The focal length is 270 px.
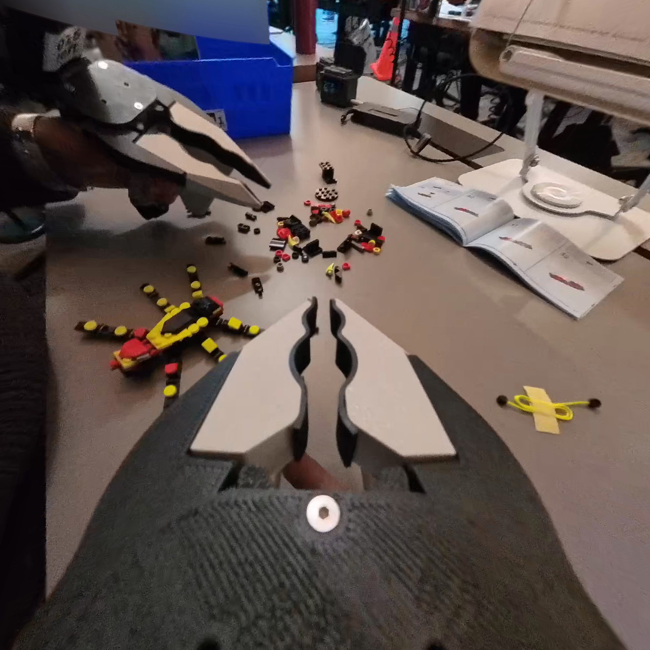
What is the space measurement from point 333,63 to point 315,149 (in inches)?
12.48

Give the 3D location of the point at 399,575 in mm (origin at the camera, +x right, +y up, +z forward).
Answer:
(12, -39, 43)

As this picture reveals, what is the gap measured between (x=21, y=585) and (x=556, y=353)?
381 millimetres

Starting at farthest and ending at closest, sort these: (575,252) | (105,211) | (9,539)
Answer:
1. (105,211)
2. (575,252)
3. (9,539)

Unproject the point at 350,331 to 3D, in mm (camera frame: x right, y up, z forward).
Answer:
(10, -2, 106)

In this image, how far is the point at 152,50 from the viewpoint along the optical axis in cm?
41.9

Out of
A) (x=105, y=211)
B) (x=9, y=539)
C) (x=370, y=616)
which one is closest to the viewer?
(x=370, y=616)

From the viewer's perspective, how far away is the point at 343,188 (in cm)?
39.0

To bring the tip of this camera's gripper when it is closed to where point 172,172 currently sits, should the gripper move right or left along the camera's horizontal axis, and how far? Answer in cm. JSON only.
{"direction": "left", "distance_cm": 12.3}

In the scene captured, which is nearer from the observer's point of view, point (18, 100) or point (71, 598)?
point (71, 598)

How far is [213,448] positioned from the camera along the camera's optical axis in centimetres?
6.5

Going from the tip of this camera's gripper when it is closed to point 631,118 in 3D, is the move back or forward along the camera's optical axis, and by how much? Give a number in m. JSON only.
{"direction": "forward", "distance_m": 0.092}

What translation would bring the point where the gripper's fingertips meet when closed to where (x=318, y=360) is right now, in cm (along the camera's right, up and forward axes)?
(-0.5, -4.3, 6.9)

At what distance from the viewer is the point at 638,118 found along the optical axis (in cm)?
24.0

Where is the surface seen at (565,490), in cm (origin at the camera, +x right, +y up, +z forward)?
(15.1, -10.4, 17.1)

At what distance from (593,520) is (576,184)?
46.3cm

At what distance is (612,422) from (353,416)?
0.793 feet

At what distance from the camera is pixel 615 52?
0.770 feet

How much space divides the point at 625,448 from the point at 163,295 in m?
0.383

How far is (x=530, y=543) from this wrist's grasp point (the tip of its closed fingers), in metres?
0.122

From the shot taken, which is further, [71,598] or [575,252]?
[575,252]

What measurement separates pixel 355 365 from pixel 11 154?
1.172 feet

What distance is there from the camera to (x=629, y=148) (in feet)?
6.231

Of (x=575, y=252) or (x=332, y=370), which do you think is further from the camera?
(x=575, y=252)

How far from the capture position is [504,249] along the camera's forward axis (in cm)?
29.5

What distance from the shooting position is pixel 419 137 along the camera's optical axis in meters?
0.499

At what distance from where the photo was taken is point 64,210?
33.3 centimetres
